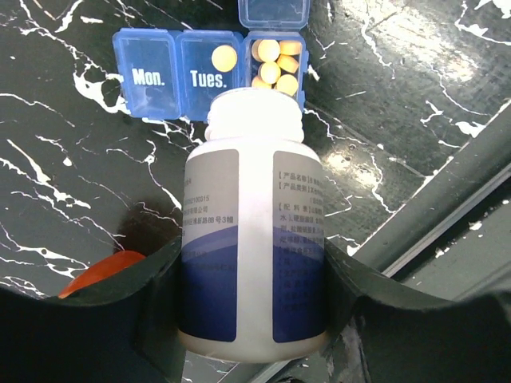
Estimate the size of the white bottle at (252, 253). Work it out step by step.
True span ≈ 8.2 cm
Opposite edges: (252, 88), (252, 362)
Span in the image = 362 - 88 = 274 px
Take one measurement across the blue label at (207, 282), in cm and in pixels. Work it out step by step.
True span ≈ 1.5 cm
Opposite edges: (181, 282), (236, 283)
Span in the image = √((236 - 181)² + (283 - 282)²) = 55 px
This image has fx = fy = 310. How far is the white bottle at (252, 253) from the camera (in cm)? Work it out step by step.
Distance = focal length · true span / span in the image = 310 · 8.2 / 274 = 9.3 cm
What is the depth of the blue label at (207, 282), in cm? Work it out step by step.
Distance = focal length · true span / span in the image = 310 · 1.5 / 55 = 8.5 cm
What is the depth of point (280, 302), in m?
0.09
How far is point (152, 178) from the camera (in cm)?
19.9
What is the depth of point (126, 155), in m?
0.19
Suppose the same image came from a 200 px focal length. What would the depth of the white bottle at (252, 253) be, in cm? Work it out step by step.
Distance = focal length · true span / span in the image = 200 · 8.2 / 274 = 6.0 cm
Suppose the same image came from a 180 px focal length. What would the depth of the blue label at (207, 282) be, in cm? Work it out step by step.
Distance = focal length · true span / span in the image = 180 · 1.5 / 55 = 4.9 cm
